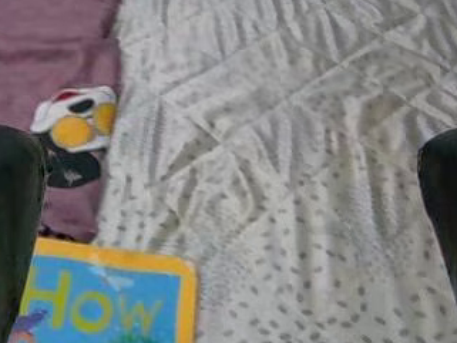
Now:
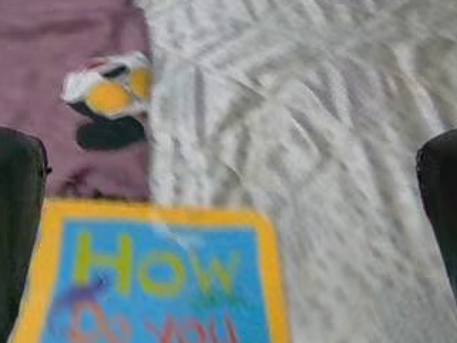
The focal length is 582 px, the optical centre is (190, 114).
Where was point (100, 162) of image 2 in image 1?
[54, 198]
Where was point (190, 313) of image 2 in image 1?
out of view
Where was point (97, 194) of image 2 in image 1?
[47, 230]
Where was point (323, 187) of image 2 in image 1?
[250, 239]
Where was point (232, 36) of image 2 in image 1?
[199, 72]
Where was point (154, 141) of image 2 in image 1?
[109, 177]
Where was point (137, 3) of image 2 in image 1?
[117, 28]
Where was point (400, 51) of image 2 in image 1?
[350, 106]
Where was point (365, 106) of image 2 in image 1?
[305, 161]
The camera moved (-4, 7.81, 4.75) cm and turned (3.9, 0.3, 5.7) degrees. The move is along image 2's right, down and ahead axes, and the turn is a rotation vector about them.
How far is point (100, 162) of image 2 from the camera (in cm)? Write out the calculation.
In image 1: (54, 198)
Lens distortion: small
Without the rotation = (54, 198) rotated by (-3.9, -0.3, -5.7) degrees = (60, 252)
Shift in y = 252 - 162 = 90 px
Pixels from centre = 252 - 114 = 138 px
Depth = (focal length * move down - pixels from centre * move ahead) / shift = (582 * 7.81 - 138 * 4.75) / 90 = (4545.42 - 655.5) / 90 = 3889.92 / 90 = 43.2 cm
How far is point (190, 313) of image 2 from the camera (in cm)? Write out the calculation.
In image 1: out of view, so can't triangulate
Depth: about 34.1 cm
